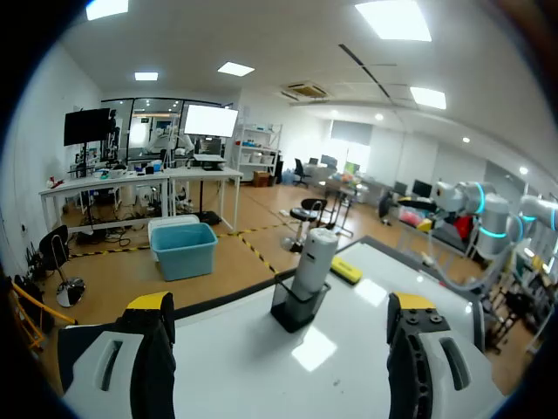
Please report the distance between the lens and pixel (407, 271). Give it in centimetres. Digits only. 56.6
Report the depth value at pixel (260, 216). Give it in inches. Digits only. 113.3
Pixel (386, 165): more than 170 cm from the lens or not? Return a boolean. True
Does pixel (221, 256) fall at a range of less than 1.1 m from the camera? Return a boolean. False
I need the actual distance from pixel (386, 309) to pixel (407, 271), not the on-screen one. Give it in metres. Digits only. 0.279
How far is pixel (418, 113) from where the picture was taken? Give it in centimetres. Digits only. 250.3
